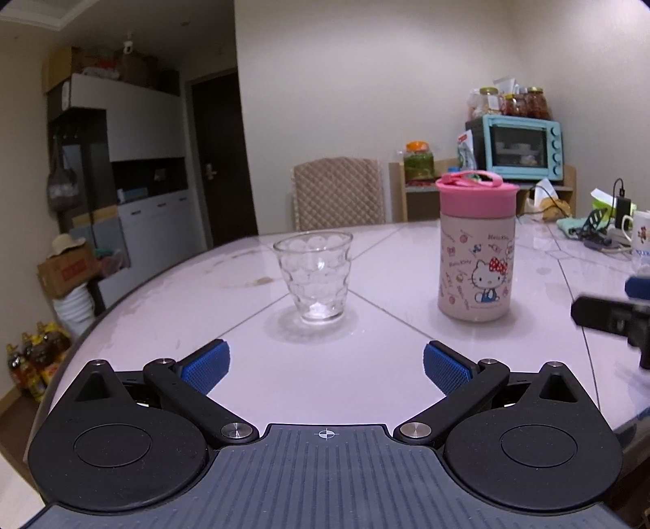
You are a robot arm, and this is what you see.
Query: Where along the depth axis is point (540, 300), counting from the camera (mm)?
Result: 307 mm
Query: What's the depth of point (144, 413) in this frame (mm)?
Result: 59 mm
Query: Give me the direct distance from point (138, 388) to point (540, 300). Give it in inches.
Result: 15.6 in
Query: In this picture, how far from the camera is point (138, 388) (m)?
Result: 0.081 m
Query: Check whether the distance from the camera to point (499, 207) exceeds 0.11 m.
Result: Yes
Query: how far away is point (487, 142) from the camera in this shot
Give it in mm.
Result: 1120 mm
